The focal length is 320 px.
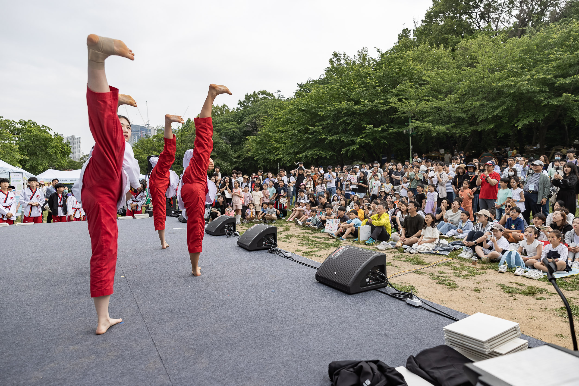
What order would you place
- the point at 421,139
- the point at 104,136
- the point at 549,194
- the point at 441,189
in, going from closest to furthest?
the point at 104,136 → the point at 549,194 → the point at 441,189 → the point at 421,139

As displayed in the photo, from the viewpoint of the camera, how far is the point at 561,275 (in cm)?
406

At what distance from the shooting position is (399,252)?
576 centimetres

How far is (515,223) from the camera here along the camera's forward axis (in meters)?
5.72

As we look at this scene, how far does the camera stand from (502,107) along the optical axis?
39.6 feet

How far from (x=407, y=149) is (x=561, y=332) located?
16.0 metres

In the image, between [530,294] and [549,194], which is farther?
[549,194]

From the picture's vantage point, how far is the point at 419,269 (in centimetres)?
453

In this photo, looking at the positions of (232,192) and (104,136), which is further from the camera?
(232,192)

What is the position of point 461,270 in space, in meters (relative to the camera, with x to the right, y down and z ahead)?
(2.47, 1.11, 4.57)

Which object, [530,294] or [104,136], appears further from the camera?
[530,294]

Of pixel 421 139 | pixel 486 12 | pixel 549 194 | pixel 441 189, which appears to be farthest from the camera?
pixel 486 12

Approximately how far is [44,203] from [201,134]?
27.4ft

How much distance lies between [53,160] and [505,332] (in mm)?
38204

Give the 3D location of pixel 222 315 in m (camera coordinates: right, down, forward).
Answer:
(-0.51, 0.93, 2.42)

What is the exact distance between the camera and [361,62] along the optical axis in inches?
758

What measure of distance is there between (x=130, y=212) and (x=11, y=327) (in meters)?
9.95

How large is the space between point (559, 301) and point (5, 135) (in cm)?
3108

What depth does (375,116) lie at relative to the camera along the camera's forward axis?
56.3ft

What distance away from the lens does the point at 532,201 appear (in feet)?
22.0

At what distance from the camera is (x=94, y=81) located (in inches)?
76.1

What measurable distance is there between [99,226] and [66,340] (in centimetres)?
74

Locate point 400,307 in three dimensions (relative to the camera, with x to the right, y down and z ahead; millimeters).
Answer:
(923, 949, 2637)
